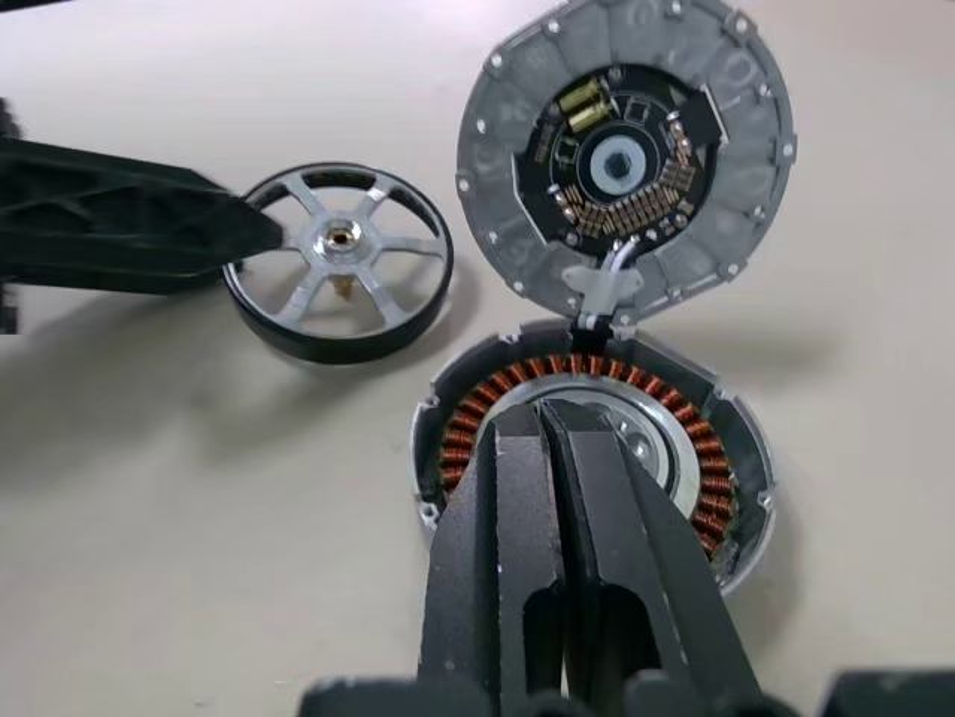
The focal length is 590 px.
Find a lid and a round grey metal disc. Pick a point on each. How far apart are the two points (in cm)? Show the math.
Lid: at (628, 141), depth ~ 15.7 cm
Round grey metal disc: at (705, 44), depth ~ 14.3 cm
Difference in the image plane ~ 2.4 cm
Depth difference = 15.7 - 14.3 = 1.4 cm
Total distance = sqrt(difference in the image plane**2 + depth difference**2) = sqrt(2.4**2 + 1.4**2) = 2.8 cm
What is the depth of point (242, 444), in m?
0.186
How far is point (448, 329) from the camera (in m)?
0.217
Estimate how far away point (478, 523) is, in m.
0.069
